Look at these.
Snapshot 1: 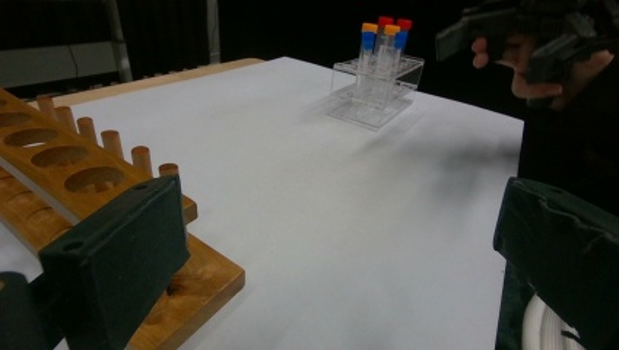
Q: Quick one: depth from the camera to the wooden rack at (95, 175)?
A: That's 148 mm.
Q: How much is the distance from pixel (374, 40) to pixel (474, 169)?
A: 227 mm
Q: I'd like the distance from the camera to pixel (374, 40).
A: Depth: 449 mm.
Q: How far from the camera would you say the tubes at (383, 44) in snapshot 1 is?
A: Roughly 470 mm.
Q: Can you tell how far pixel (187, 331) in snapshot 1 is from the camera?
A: I'd say 167 mm.
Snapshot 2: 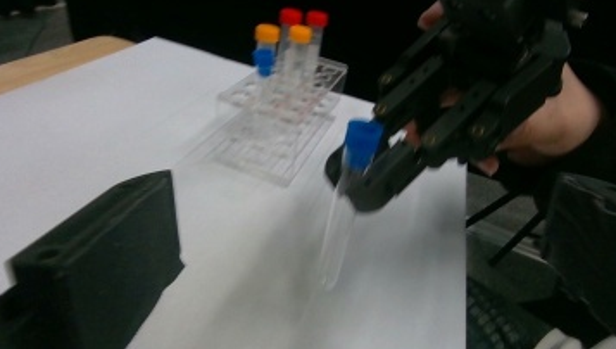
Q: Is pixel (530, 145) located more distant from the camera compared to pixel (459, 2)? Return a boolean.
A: True
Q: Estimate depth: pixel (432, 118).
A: Depth: 225 mm.
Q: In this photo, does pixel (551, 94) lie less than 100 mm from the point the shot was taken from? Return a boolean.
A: False
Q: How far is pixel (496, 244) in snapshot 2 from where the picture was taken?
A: Pixel (496, 244) in snapshot 2 sits about 1277 mm away.
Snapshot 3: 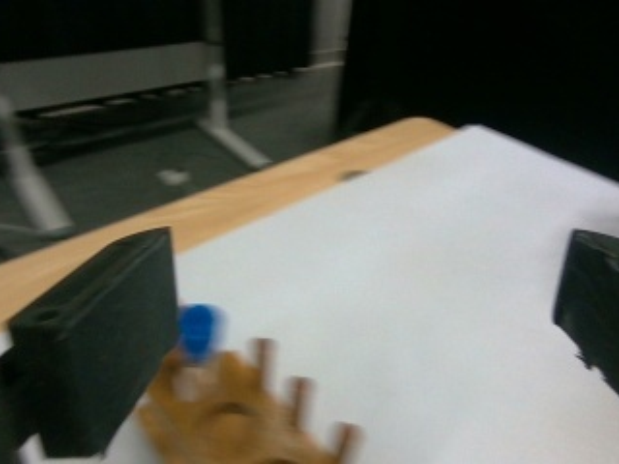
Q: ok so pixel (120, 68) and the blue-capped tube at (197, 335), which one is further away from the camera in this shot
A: Pixel (120, 68) is the more distant one.
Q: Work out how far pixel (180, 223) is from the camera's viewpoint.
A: I'd estimate 428 mm.
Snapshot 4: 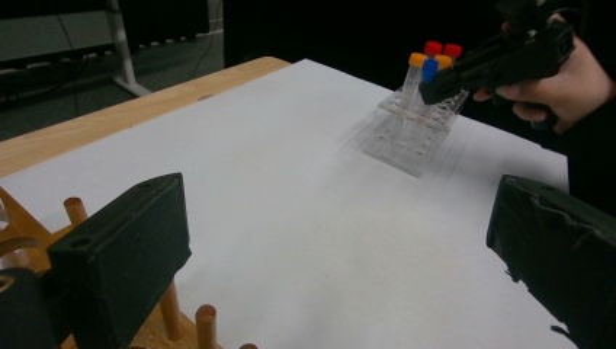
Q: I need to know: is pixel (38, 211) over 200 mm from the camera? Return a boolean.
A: True
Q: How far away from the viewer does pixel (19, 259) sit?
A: Maybe 150 mm.
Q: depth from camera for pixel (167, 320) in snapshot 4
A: Approximately 185 mm.
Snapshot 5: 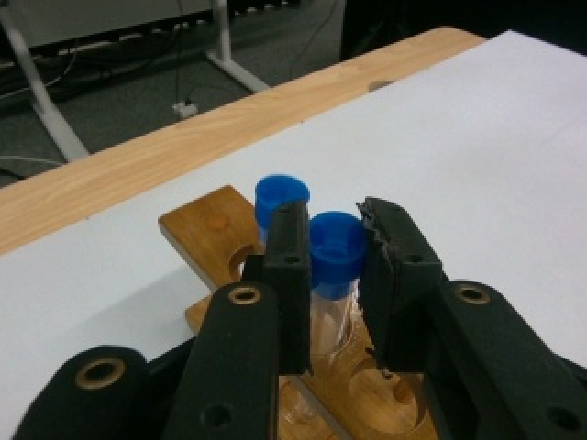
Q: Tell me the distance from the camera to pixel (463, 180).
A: Approximately 322 mm.
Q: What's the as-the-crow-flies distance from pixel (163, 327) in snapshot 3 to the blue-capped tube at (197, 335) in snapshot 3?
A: About 69 mm.
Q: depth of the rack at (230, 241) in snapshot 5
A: I'd estimate 153 mm.
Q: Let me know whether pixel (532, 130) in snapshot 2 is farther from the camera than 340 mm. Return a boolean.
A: False
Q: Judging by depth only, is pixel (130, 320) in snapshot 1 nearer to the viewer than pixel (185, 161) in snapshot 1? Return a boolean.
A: True
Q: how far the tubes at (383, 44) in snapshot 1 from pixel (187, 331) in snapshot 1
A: approx 447 mm
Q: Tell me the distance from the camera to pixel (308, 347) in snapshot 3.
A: Close to 297 mm.
